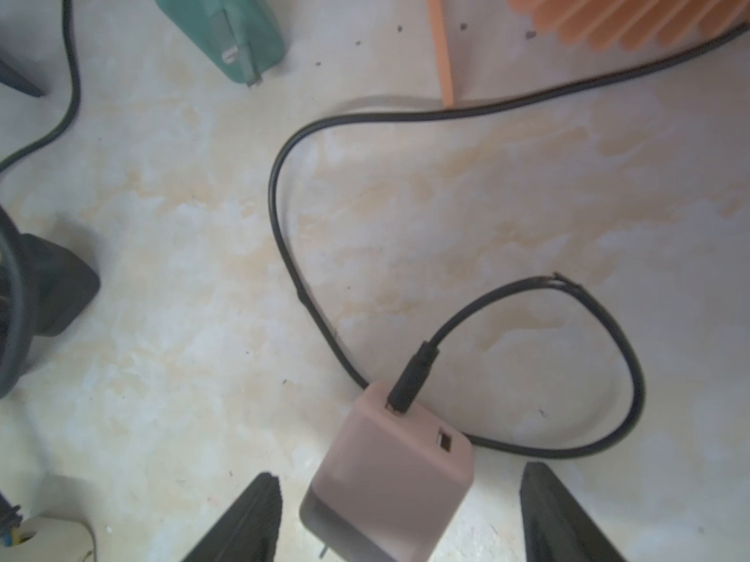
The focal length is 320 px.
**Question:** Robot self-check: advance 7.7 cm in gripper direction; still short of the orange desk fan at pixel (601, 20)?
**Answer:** no

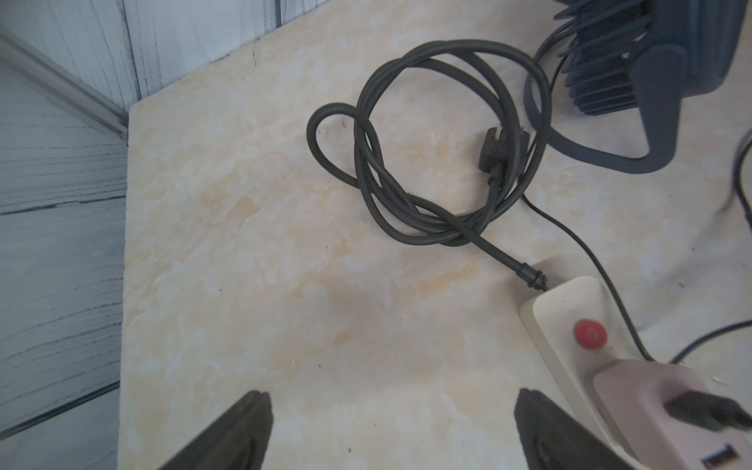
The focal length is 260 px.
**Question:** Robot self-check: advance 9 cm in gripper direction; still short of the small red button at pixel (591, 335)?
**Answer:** no

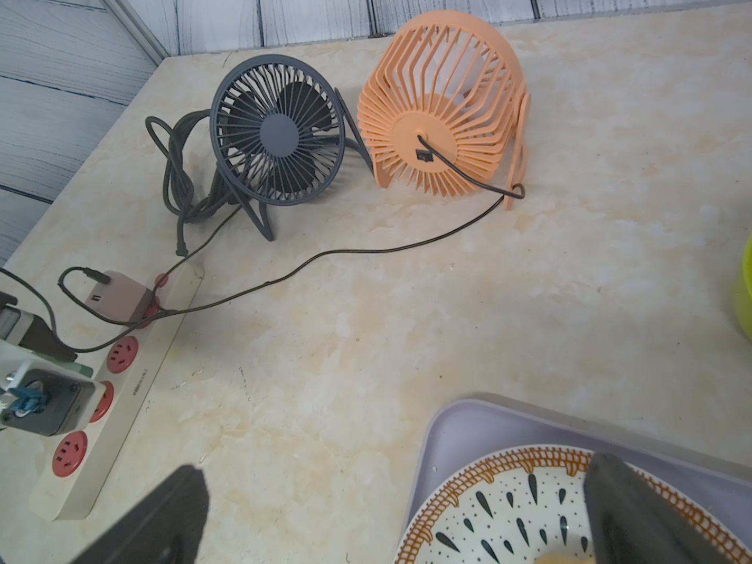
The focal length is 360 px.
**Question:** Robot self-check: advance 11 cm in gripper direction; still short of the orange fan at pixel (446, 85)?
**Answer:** yes

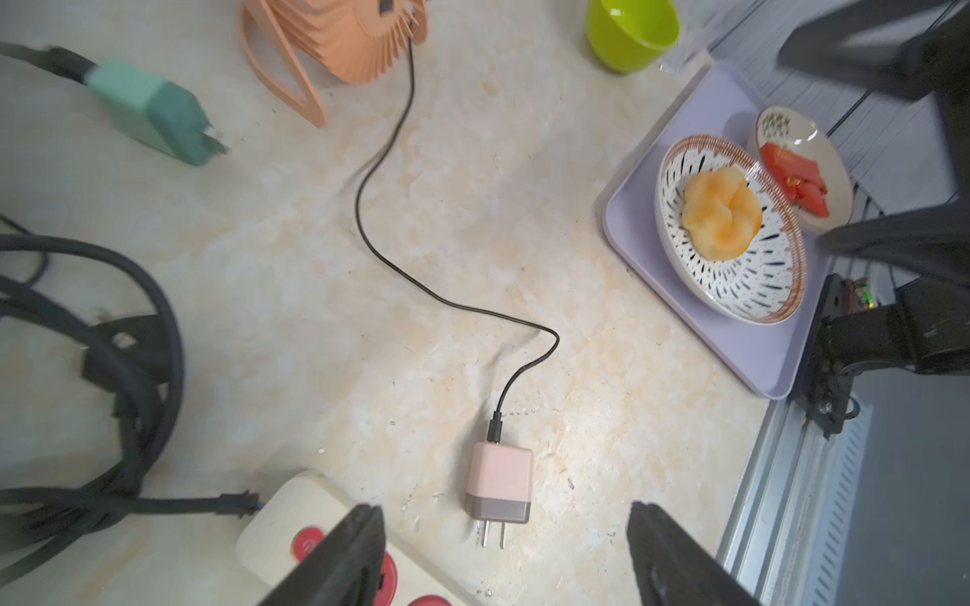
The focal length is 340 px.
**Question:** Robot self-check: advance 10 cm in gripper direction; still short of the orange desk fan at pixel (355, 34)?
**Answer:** yes

